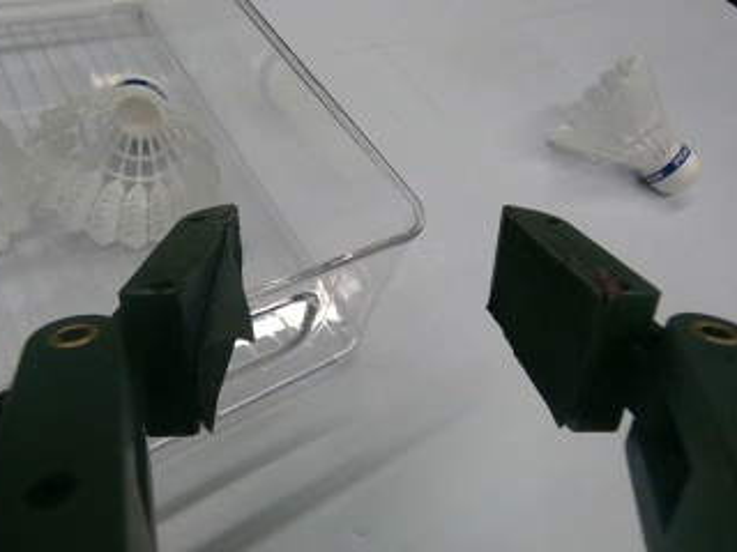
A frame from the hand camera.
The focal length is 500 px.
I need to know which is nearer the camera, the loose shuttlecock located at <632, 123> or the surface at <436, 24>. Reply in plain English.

The loose shuttlecock located at <632, 123>.

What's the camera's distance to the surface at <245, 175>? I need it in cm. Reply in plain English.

Somewhere near 23cm.

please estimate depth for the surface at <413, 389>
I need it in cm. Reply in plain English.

That's 19cm.

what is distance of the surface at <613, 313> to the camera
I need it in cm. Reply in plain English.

The camera is 8cm from the surface at <613, 313>.

